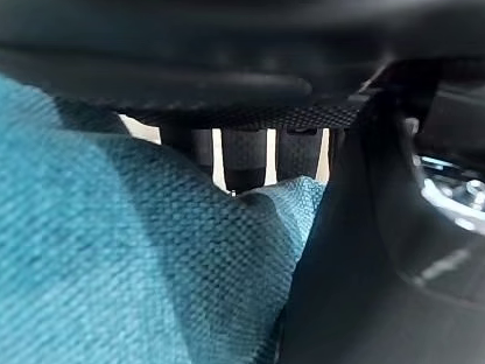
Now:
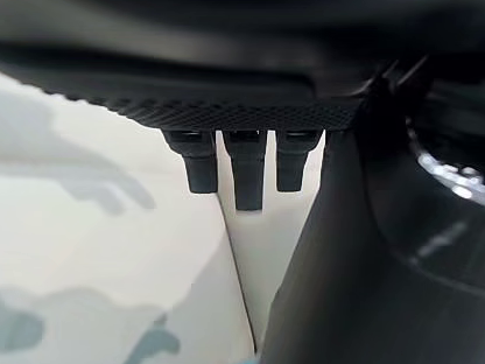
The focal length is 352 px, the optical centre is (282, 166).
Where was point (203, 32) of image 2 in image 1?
on the gripper
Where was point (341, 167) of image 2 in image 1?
on the gripper
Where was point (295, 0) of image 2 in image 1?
on the gripper
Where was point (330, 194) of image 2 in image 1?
on the gripper
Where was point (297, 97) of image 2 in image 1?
on the gripper
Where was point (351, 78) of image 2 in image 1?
on the gripper
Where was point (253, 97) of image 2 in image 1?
on the gripper
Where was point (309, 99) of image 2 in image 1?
on the gripper
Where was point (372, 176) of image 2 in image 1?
on the gripper
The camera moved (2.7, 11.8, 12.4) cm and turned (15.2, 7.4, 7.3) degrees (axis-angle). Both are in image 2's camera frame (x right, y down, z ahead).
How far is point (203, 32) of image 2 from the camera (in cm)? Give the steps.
Same point in image 1: it moves with the camera, so can't triangulate
Depth by eye ≈ 5.2 cm
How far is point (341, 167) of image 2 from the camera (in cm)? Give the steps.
Same point in image 1: it moves with the camera, so can't triangulate
Depth by eye ≈ 7.1 cm
